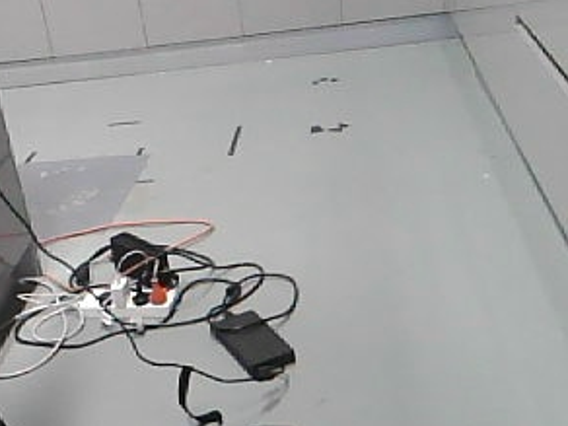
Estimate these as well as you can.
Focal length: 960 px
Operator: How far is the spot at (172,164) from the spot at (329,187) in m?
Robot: 0.58 m
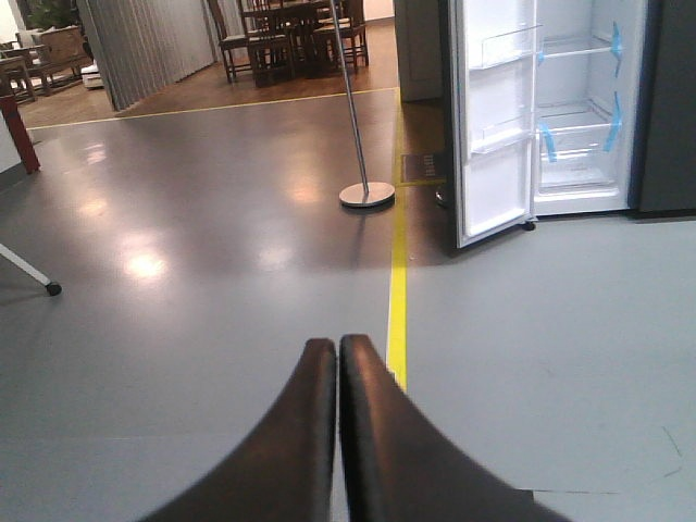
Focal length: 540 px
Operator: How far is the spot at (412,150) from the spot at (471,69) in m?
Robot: 1.53 m
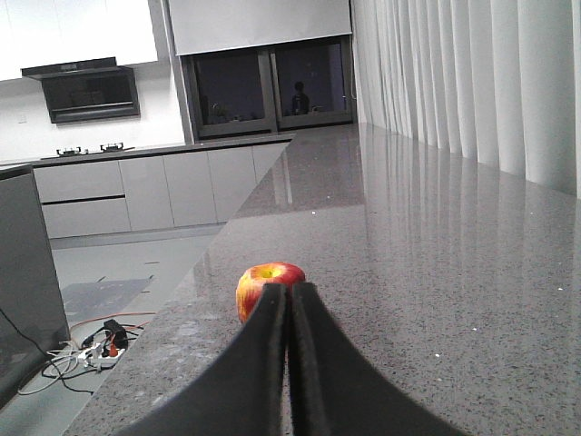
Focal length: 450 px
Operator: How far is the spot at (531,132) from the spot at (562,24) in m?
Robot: 0.22 m
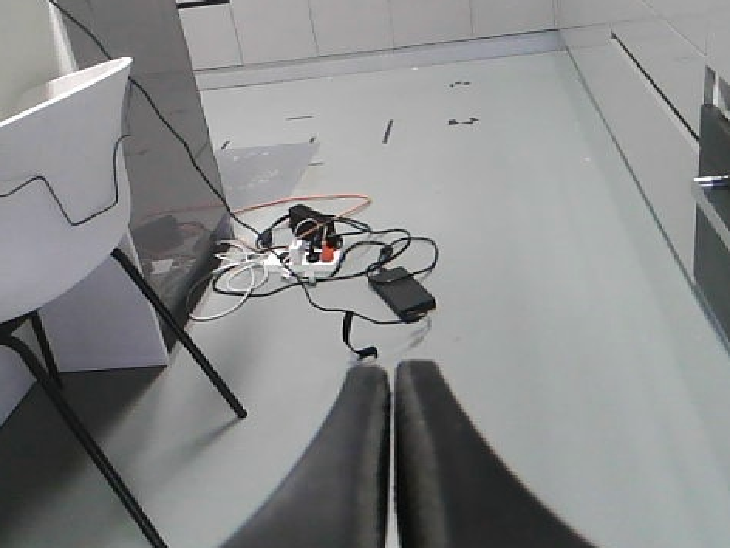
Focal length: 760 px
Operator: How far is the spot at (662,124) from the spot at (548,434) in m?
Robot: 0.84 m
